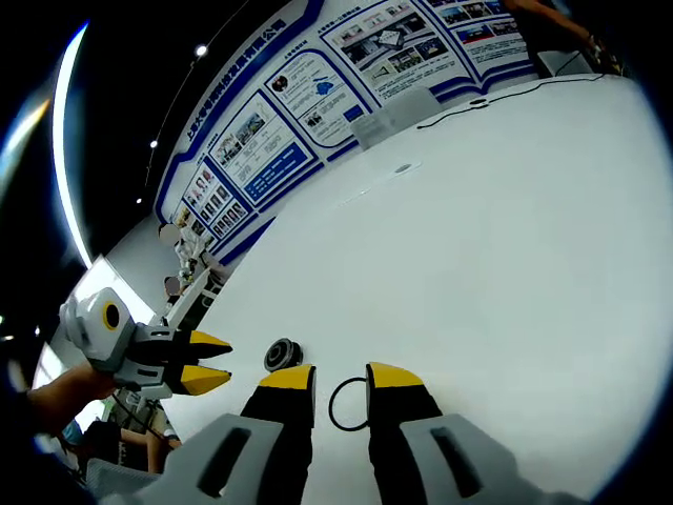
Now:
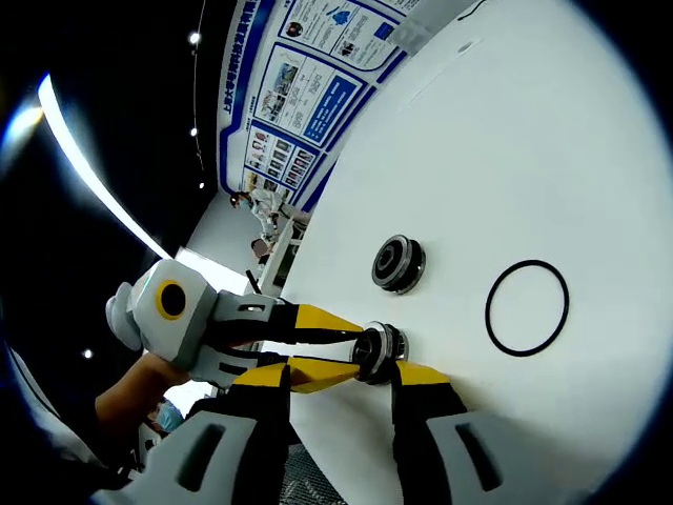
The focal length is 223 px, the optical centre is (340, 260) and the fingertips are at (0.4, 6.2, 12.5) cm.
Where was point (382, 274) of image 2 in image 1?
[271, 363]
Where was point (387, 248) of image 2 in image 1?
[276, 346]
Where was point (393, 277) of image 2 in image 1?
[277, 367]
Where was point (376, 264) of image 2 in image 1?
[268, 356]
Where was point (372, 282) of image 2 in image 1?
[263, 366]
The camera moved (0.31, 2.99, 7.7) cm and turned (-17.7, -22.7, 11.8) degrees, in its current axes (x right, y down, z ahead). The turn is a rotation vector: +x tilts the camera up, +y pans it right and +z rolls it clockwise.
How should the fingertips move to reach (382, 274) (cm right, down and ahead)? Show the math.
In image 1: (271, 363)
Lens distortion: too large to triangulate
Estimated depth ≈ 16.1 cm
Right of the camera = (x - centre x) * depth / focal length = (382 - 340) * 16.1 / 223 = 3.0 cm
Down from the camera = (y - centre y) * depth / focal length = (274 - 260) * 16.1 / 223 = 1.0 cm
Offset = (right, down, depth) - fingertips = (3.0, 1.0, 16.1) - (0.4, 6.2, 12.5) = (2.6, -5.2, 3.6) cm
If I closed now, would that point be between the fingertips? no
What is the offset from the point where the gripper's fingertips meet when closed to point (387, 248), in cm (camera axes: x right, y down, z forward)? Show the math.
In image 1: (276, 346)
Lens distortion: too large to triangulate
Estimated depth ≈ 16.6 cm
Right of the camera = (x - centre x) * depth / focal length = (387 - 340) * 16.6 / 223 = 3.5 cm
Down from the camera = (y - centre y) * depth / focal length = (248 - 260) * 16.6 / 223 = -0.9 cm
Offset = (right, down, depth) - fingertips = (3.5, -0.9, 16.6) - (0.4, 6.2, 12.5) = (3.1, -7.1, 4.1) cm
If I closed now, would that point be between the fingertips? no
